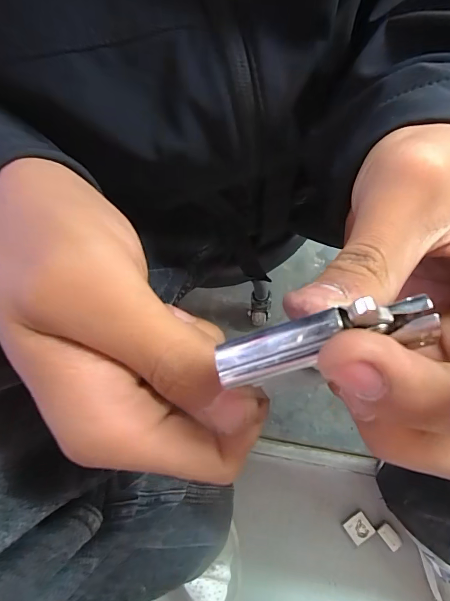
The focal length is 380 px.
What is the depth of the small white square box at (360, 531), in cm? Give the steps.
Edge pixels: (349, 516), (367, 540)
Actual span ≈ 4.5 cm
Apparent span = √((367 - 349)² + (540 - 516)²) = 30 px
Distance from the camera = focal length · actual span / apparent span = 380 · 4.5 / 30 = 57.0 cm
